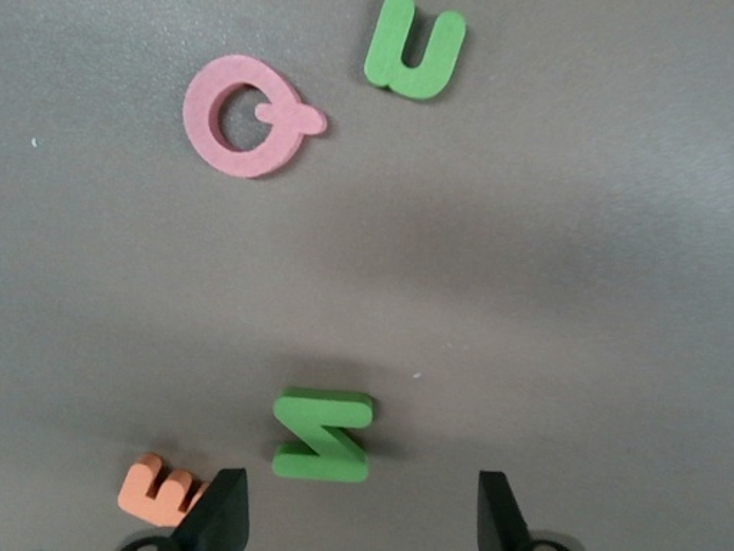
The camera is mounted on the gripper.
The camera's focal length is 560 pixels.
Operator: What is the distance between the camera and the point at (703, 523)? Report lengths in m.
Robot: 0.189 m
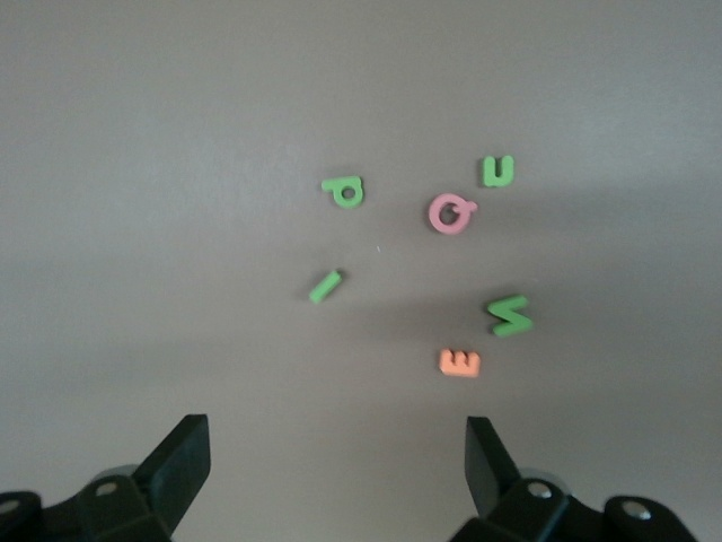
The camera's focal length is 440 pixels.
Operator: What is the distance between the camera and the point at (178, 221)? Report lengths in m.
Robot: 0.372 m
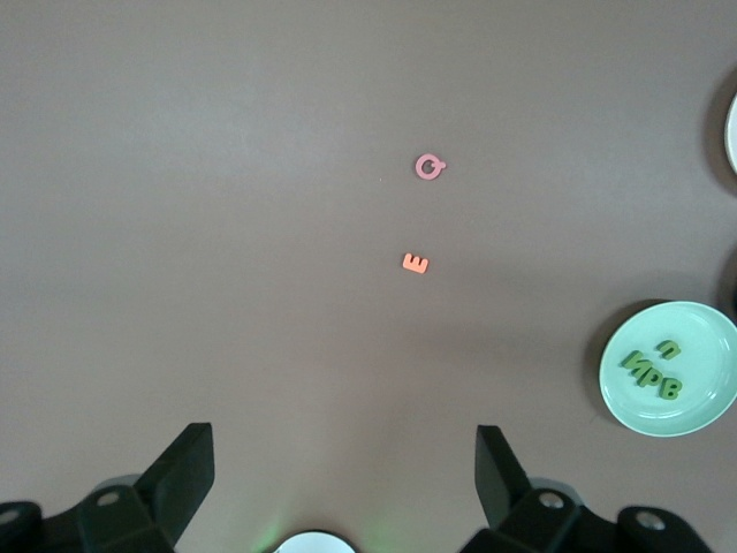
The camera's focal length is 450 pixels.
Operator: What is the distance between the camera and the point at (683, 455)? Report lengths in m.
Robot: 0.665 m
